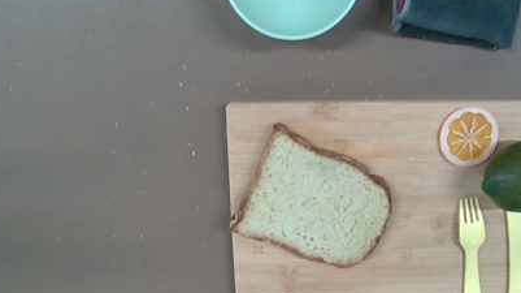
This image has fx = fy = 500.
the orange slice located at <469, 133> breadth (cm): 5.6
the cutting board located at <409, 283> observed depth (cm): 53.8
